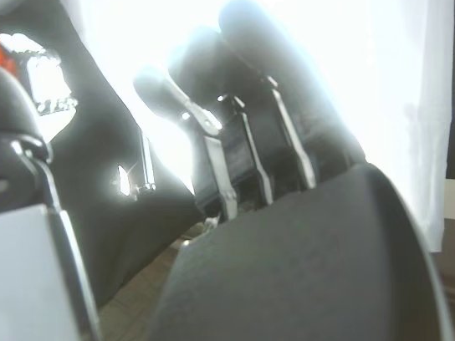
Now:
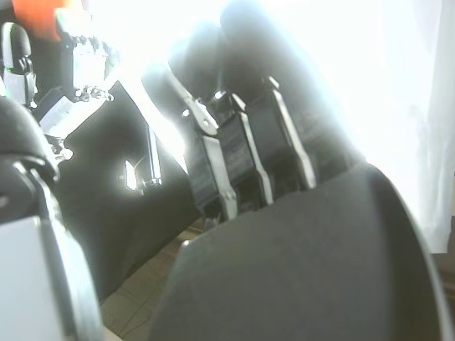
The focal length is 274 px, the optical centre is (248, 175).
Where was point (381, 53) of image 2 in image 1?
[371, 52]
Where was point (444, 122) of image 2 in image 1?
[434, 119]
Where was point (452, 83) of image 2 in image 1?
[440, 80]
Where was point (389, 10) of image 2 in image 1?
[377, 10]
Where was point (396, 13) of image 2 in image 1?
[384, 13]
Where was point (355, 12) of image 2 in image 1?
[343, 12]
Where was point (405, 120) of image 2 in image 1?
[396, 119]
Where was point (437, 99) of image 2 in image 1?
[427, 97]
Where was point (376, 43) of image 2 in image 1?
[365, 42]
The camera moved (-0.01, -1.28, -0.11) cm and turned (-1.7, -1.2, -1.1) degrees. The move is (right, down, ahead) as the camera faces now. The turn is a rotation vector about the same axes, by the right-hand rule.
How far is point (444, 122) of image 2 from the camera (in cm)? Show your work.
In image 1: (434, 119)
Lens distortion: small
Without the rotation = (434, 119) rotated by (1.7, 1.2, 1.1) degrees = (445, 113)
Shift in y = 113 - 122 = -9 px, too small to triangulate
Depth by eye ≈ 42.5 cm
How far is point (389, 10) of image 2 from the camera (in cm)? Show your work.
In image 1: (377, 10)
Lens distortion: small
Without the rotation = (377, 10) rotated by (1.7, 1.2, 1.1) degrees = (390, 0)
Shift in y = 0 - 10 = -10 px
Pixels from centre = 0 - 175 = -175 px
Depth = (focal length * move down - pixels from centre * move ahead) / shift = (274 * (-1.28) - (-175) * (-0.11)) / (-10) = (-350.72 - 19.25) / (-10) = -369.97 / (-10) = 37.0 cm
